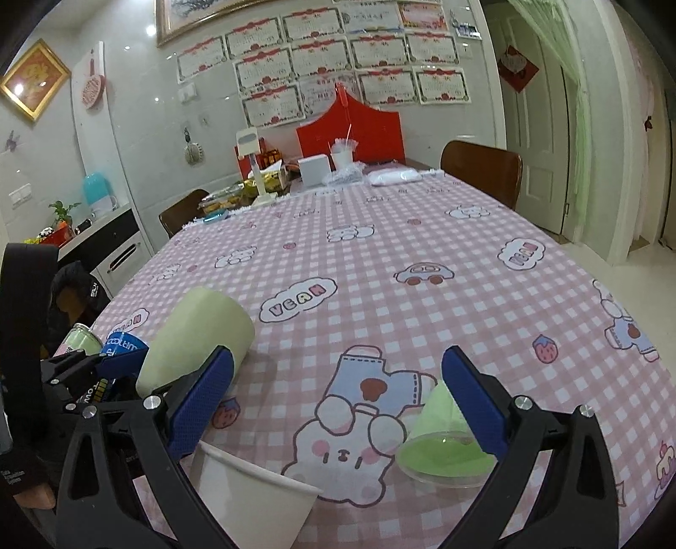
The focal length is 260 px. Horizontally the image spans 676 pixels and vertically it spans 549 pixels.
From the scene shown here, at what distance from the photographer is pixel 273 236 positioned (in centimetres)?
48.7

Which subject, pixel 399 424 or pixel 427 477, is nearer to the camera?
pixel 427 477

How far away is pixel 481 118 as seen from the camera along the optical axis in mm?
1014

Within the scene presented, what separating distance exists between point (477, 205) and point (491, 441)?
472mm

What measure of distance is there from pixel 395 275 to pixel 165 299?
36.1 cm

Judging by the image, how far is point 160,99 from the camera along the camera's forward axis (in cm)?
88.6

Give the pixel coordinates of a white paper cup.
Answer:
[254,494]

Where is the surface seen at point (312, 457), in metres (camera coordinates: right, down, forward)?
(-0.016, 0.122, 0.144)

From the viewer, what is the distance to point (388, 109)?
1.020 meters

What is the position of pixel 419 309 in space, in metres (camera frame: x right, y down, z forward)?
(0.082, 0.033, 0.247)

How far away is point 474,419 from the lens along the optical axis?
7.7cm

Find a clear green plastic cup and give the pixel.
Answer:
[444, 444]

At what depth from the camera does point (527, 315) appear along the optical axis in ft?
0.661

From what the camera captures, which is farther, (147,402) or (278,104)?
(278,104)

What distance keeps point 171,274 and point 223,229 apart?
0.206m

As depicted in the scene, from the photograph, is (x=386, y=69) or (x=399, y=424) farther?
(x=386, y=69)

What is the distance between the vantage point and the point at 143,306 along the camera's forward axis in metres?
0.360

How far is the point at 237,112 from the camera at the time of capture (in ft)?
3.262

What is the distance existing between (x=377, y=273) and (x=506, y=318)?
0.525ft
